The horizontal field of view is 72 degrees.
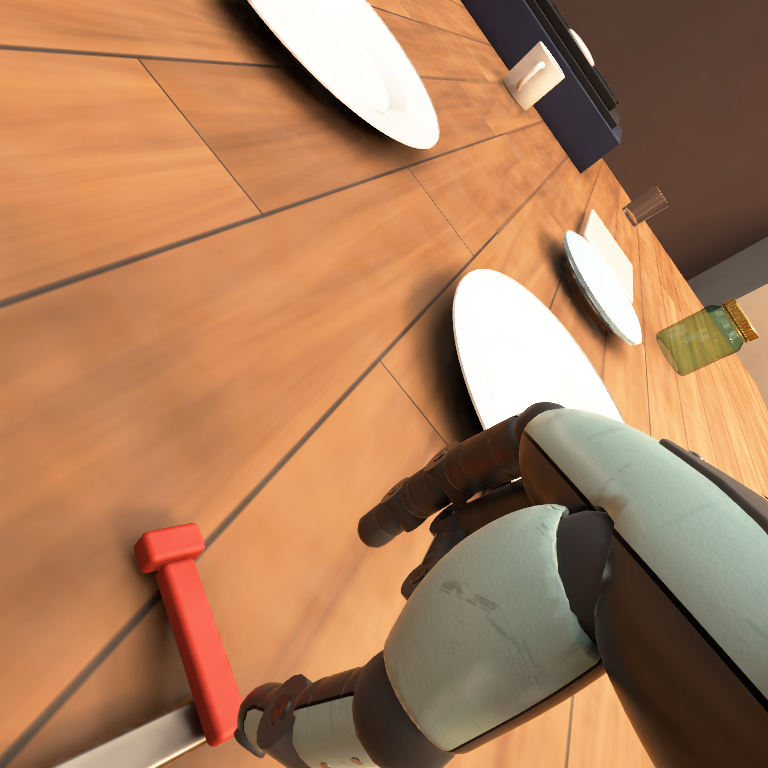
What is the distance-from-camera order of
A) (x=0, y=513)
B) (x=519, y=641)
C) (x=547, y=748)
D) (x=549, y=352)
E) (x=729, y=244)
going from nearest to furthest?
(x=519, y=641) < (x=0, y=513) < (x=547, y=748) < (x=549, y=352) < (x=729, y=244)

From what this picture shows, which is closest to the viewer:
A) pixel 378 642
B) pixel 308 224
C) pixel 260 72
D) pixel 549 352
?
pixel 378 642

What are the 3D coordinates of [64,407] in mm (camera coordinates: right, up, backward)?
(-100, -7, -166)

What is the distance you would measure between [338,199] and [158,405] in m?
0.22

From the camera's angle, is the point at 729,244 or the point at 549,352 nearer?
the point at 549,352

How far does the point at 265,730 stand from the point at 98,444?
0.11 metres

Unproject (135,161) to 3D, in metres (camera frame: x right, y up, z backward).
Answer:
(-0.111, 0.099, -0.238)

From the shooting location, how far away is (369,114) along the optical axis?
16.21 inches

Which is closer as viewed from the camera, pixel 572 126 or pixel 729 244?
pixel 572 126

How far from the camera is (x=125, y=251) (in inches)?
8.29

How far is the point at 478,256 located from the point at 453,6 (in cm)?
87.3

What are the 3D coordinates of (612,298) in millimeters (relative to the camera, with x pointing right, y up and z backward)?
(290, 109, -675)

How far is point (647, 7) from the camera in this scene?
2.94m

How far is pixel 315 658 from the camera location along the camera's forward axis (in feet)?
0.61

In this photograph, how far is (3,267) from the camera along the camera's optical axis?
173mm

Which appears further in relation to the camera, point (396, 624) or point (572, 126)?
point (572, 126)

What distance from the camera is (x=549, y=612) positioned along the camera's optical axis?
7.0 cm

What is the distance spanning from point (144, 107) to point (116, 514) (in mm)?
203

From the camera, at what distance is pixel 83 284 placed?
191 millimetres

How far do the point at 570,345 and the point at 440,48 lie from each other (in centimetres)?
56.8

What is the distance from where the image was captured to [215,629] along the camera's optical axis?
152 millimetres

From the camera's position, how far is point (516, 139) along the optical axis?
89.3 centimetres

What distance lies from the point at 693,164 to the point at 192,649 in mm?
3847
